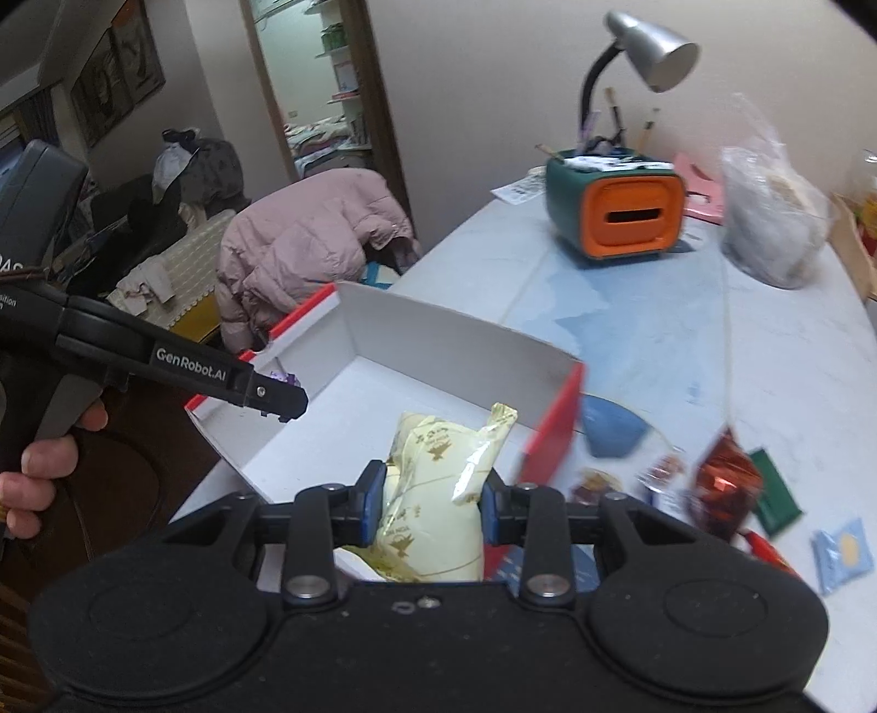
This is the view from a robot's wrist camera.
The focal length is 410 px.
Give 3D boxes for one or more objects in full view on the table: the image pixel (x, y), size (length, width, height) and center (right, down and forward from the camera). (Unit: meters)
brown foil snack packet: [728, 485]; [0.061, 0.056, 0.075]; [0.220, 0.110, 0.251] m

